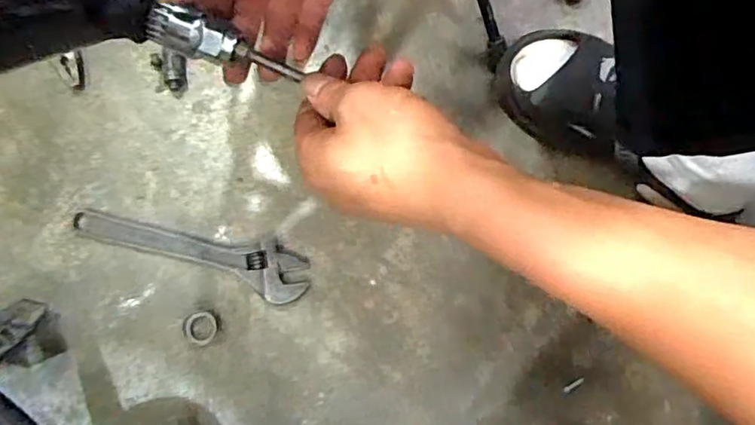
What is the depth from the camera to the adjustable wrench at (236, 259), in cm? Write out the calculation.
Edge pixels: (80, 210), (307, 290)
Actual size across the line of sight ~ 23.6 cm
Apparent size = sqrt((307 - 80)**2 + (290 - 210)**2) = 241 px
Focal length ~ 580 px
Distance from the camera = focal length * actual size / apparent size = 580 * 23.6 / 241 = 56.8 cm
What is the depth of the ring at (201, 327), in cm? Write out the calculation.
Edge pixels: (182, 328), (218, 328)
Actual size across the line of sight ~ 3.5 cm
Apparent size = 218 - 182 = 36 px
Distance from the camera = focal length * actual size / apparent size = 580 * 3.5 / 36 = 56.4 cm
